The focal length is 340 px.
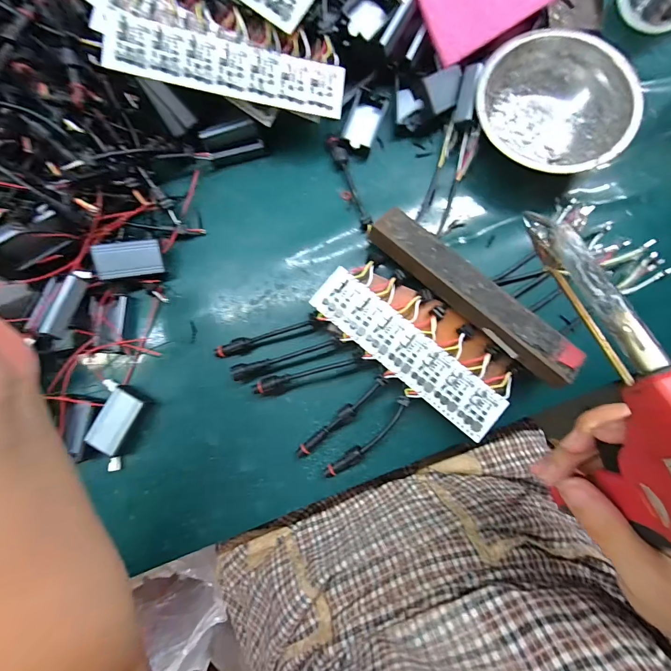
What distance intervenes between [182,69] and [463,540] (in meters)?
0.438

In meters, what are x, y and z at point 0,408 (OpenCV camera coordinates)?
(-0.148, 0.032, 0.152)

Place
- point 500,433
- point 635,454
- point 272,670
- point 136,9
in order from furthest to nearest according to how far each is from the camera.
point 500,433, point 272,670, point 136,9, point 635,454

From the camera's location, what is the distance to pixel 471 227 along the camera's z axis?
313 mm

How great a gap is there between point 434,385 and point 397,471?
0.448 feet

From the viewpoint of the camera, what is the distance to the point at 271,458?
292 mm

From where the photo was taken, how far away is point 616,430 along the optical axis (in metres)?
0.180

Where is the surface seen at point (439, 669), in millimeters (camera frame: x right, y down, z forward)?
(61, 198, 204)

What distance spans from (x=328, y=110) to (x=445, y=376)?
0.780ft

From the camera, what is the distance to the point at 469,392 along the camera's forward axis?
27.6 centimetres

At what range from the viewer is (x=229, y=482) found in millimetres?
293

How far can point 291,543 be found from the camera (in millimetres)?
340

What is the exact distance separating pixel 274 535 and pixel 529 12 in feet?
1.763

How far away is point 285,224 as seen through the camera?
0.317 meters

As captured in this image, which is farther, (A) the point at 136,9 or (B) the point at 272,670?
(B) the point at 272,670

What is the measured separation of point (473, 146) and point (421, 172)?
1.87 inches

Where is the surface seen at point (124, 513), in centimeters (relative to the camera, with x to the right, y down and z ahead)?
(-17.8, 15.0, 29.0)

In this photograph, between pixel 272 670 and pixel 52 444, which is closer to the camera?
pixel 52 444

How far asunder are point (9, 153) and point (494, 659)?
0.479 meters

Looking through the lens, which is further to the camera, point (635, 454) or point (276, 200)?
point (276, 200)

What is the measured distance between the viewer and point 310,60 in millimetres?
277

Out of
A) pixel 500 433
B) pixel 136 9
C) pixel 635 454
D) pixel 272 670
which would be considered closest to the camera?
pixel 635 454

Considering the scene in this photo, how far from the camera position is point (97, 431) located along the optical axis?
28.2 centimetres
